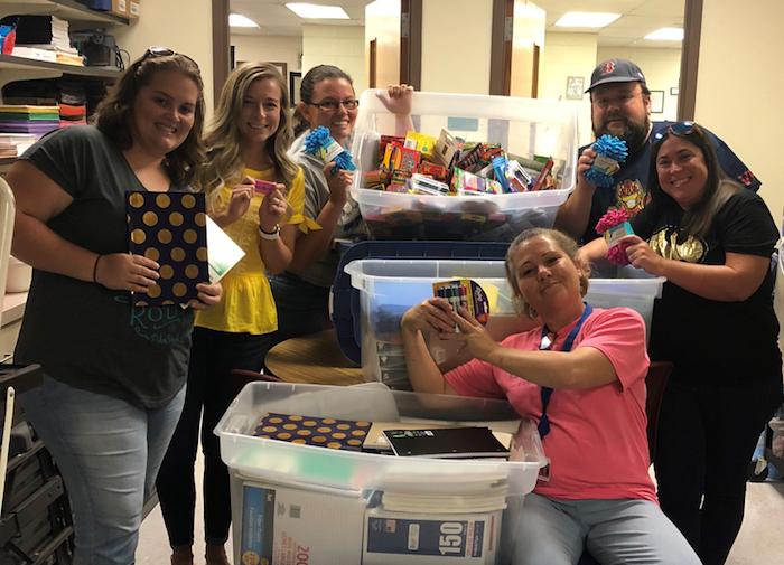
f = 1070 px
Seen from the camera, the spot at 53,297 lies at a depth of 2.25 metres.
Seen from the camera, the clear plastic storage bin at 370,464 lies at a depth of 2.05 metres.
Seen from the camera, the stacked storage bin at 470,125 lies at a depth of 2.96 metres.
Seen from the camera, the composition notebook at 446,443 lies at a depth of 2.18 metres.
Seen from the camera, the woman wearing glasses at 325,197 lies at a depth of 2.99 metres.
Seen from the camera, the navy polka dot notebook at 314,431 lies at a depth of 2.23 metres.
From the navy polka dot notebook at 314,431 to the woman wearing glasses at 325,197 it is 0.94 metres.
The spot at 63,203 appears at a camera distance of 2.21 metres.
